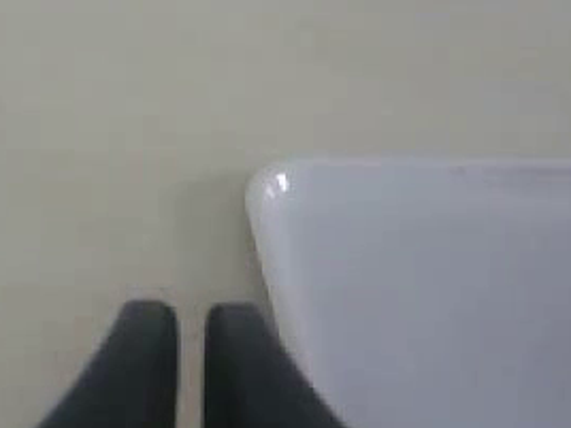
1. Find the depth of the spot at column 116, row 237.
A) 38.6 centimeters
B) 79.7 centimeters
A) 38.6 centimeters
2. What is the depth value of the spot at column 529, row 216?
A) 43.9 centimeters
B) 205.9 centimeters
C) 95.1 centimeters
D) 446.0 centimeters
A) 43.9 centimeters
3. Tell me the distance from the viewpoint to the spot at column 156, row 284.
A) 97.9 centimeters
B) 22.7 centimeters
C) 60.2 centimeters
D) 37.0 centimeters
D) 37.0 centimeters
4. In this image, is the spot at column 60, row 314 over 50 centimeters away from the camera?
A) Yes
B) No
B) No
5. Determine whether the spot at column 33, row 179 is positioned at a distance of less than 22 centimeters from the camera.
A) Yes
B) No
B) No
